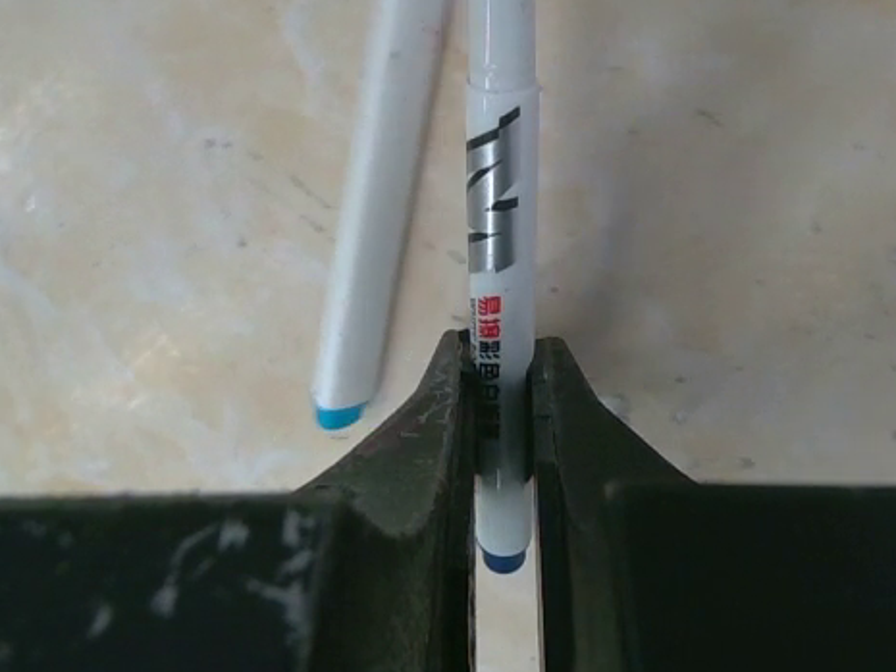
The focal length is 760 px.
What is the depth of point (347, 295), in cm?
14.8
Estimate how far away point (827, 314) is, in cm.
13.9
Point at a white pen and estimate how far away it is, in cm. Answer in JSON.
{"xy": [405, 41], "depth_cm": 13.2}
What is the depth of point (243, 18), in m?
0.144
